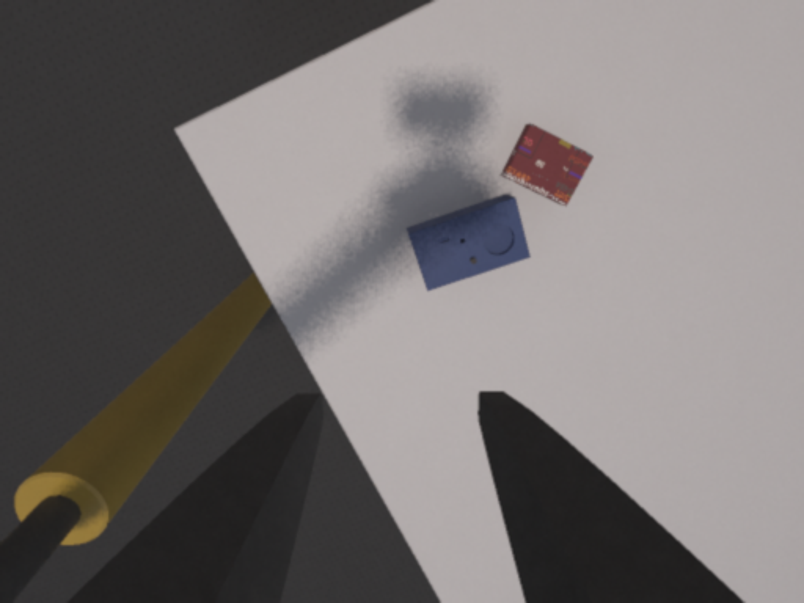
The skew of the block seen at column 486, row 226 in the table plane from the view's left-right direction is 19°.
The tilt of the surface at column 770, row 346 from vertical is 90°.
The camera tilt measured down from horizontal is 72°.
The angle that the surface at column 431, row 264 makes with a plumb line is 90°.
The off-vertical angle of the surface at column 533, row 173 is 90°.
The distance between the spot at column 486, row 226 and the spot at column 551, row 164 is 8 centimeters.
